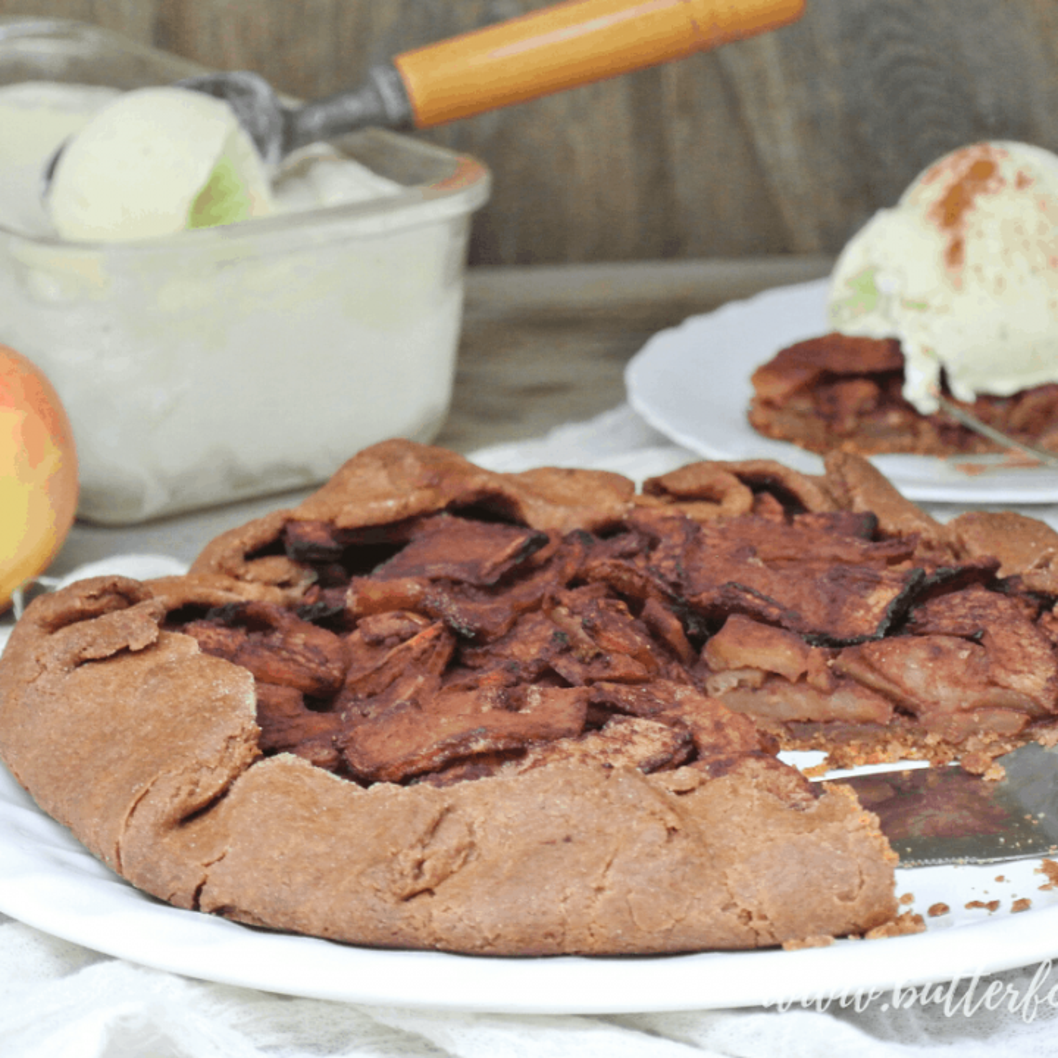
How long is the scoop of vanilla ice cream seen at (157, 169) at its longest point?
Approx. 5.6 cm.
